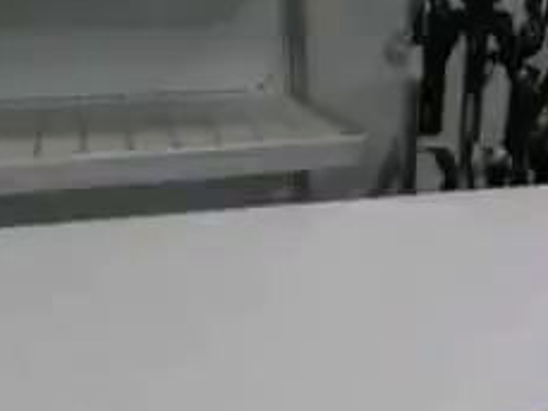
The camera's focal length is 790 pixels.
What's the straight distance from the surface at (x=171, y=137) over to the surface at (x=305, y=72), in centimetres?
30.0 cm
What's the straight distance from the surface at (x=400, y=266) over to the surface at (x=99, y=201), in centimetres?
92.0 cm
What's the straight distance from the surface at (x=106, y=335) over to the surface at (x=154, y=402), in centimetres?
7.1 cm
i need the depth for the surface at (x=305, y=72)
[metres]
1.300 m
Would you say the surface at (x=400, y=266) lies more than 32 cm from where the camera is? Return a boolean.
True
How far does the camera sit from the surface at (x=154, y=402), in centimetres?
32.7 cm
